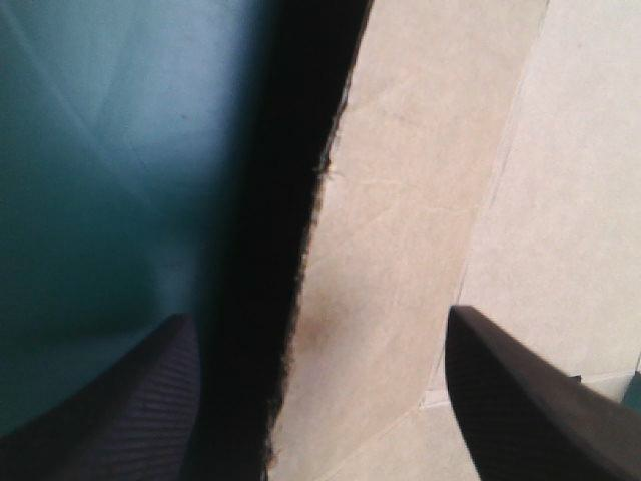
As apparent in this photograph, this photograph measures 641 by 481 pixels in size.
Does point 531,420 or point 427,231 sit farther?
point 427,231

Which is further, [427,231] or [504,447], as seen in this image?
[427,231]

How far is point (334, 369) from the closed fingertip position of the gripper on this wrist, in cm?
2.9

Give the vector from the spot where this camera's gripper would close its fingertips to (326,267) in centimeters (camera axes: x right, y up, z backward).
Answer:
(0.1, 1.8, -1.0)

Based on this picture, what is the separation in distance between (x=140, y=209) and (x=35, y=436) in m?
0.069

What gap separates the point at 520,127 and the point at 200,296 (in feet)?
0.445

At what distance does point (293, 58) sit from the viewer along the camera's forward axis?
138 mm

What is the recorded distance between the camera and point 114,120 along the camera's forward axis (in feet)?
0.400

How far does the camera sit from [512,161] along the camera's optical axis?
0.197 meters

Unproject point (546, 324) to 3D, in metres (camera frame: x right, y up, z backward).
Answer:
(0.111, -0.053, -0.243)

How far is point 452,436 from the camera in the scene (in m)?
0.230

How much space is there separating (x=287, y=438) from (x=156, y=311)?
0.165ft

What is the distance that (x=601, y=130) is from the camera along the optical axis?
21.9 cm

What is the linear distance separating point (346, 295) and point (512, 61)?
0.342 feet

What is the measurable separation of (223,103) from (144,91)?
0.021 m

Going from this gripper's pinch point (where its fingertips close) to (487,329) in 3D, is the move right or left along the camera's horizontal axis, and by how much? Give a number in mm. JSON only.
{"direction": "right", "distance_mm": 33}

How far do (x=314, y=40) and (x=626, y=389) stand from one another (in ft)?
0.978

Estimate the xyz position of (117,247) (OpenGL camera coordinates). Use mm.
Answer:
(-52, -8, -130)

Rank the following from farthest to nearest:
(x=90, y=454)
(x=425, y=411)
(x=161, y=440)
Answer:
(x=425, y=411) → (x=161, y=440) → (x=90, y=454)

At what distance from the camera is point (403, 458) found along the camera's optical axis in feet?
0.695

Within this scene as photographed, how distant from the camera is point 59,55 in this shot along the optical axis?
0.113 metres

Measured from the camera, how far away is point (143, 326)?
13.9 centimetres

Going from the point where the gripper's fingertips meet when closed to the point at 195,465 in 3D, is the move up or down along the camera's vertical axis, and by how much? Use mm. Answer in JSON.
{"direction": "down", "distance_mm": 49}

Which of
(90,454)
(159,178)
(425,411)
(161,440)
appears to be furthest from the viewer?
(425,411)

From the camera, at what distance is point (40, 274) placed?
12.2 centimetres

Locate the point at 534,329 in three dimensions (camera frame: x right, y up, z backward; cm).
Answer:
(10.4, -5.4, -23.9)

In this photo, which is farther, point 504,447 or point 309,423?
point 309,423
